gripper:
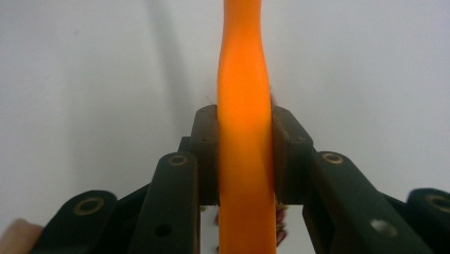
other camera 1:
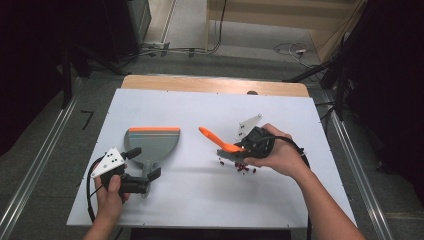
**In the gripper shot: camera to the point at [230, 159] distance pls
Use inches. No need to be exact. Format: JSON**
{"result_in": 3}

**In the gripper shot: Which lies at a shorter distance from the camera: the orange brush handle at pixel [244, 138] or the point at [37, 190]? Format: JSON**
{"result": "orange brush handle at pixel [244, 138]"}

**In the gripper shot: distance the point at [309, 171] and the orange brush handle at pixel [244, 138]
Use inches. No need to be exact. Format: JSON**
{"result_in": 1}

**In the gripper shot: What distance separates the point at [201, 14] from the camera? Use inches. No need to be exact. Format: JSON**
{"result_in": 9}

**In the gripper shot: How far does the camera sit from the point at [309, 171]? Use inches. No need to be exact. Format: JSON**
{"result_in": 3}

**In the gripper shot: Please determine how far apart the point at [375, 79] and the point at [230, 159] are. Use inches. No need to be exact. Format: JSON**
{"result_in": 8}

